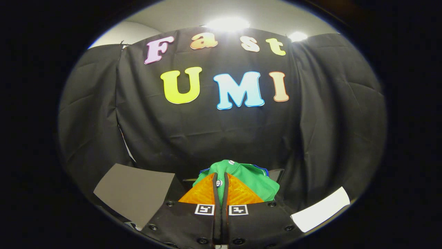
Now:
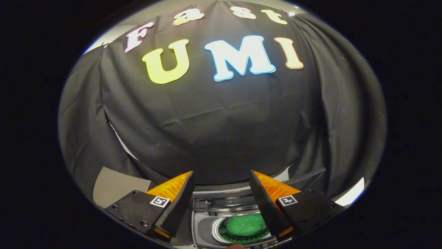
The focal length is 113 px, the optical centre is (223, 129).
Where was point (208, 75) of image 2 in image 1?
[213, 103]
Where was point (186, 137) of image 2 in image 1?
[188, 149]
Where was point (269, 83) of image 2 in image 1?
[257, 114]
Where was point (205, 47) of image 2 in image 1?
[214, 78]
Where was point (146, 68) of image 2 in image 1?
[163, 87]
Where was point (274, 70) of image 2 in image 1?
[263, 103]
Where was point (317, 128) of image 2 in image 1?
[296, 150]
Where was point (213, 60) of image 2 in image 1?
[219, 91]
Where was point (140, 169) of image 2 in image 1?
hidden
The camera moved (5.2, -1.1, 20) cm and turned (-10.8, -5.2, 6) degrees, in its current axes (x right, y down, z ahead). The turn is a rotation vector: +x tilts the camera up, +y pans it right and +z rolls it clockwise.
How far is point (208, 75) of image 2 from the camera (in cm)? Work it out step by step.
Match in image 1: (213, 103)
Lens distortion: too large to triangulate
Depth by eye: about 57.2 cm
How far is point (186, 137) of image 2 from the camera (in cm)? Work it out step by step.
Match in image 1: (188, 149)
Lens distortion: too large to triangulate
Depth by eye: about 73.1 cm
